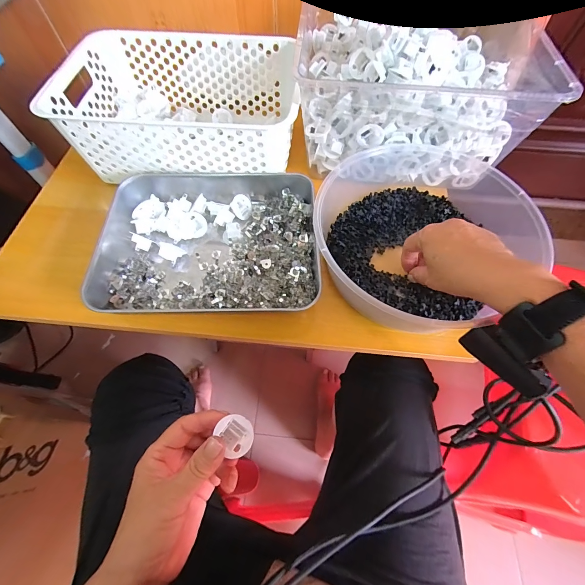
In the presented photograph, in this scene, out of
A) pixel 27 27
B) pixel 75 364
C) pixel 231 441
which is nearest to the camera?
pixel 231 441

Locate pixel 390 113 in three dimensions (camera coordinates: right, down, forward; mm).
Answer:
(122, -222, 366)

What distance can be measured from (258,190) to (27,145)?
1.943 ft

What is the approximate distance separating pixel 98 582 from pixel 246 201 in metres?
0.39

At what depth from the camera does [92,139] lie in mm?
347

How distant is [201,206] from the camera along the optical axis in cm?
39.4

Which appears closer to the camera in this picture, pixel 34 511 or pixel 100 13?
pixel 34 511

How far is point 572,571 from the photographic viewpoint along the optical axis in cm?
56.6

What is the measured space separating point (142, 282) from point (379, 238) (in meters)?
0.30

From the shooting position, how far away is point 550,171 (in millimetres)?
1082

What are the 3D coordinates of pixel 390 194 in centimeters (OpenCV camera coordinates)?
(13.4, -13.4, 40.1)

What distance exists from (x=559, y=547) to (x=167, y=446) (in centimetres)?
81.6

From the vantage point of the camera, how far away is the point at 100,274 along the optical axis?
335 mm

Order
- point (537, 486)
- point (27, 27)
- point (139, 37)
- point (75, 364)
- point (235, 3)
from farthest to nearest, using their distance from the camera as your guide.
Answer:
point (75, 364) > point (27, 27) > point (235, 3) > point (139, 37) > point (537, 486)

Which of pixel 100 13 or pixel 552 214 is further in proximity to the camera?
pixel 552 214

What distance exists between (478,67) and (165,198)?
0.46 metres

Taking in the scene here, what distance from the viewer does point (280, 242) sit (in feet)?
1.25

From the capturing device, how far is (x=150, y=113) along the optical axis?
0.47 metres

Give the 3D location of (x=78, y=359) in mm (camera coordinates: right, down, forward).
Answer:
(-599, 186, 821)

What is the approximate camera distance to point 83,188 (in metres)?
0.50

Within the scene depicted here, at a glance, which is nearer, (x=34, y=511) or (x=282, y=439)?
(x=34, y=511)

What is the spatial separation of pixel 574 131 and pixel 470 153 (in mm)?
909

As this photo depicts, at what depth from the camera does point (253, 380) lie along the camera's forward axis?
2.675ft
